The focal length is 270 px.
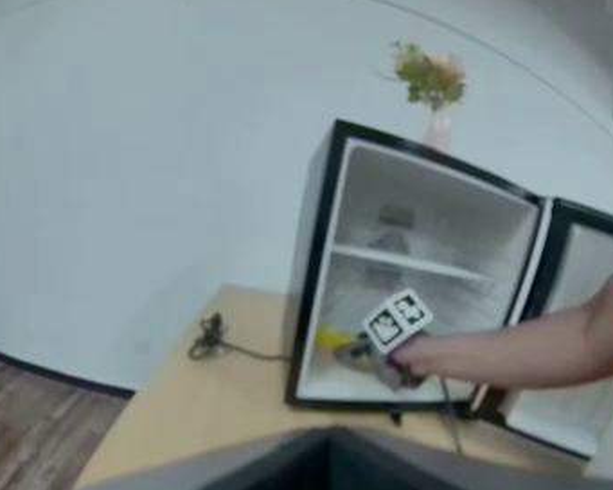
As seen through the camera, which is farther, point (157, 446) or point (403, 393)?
point (403, 393)

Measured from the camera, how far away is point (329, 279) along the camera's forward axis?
61.2 cm

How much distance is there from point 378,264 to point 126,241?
1076 millimetres

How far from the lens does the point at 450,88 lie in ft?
1.69

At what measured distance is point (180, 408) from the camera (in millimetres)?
394

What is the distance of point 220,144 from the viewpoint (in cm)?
108.1

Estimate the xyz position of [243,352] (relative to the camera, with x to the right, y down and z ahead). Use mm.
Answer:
(-156, 257, 613)

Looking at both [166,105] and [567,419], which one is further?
[166,105]

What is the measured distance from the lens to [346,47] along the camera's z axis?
3.499 feet

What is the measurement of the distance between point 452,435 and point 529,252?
1.284 ft

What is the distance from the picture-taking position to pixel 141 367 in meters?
1.17

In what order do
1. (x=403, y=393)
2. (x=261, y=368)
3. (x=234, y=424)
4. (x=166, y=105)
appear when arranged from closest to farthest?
(x=234, y=424) < (x=403, y=393) < (x=261, y=368) < (x=166, y=105)

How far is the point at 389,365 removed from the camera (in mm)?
415

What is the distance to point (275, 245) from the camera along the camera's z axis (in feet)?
3.69

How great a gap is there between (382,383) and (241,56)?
1.28 metres

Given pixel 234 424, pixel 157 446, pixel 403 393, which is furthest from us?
pixel 403 393

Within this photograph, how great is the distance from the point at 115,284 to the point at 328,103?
122.0cm

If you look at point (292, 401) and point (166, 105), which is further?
point (166, 105)

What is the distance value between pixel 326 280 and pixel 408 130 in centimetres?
86.2

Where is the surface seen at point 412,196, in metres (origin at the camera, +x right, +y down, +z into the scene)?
(0.236, -0.114, 0.589)

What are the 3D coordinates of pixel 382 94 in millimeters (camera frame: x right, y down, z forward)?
(309, -654, 1092)

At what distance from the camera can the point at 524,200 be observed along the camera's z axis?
0.41 meters

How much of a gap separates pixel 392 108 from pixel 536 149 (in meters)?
0.83
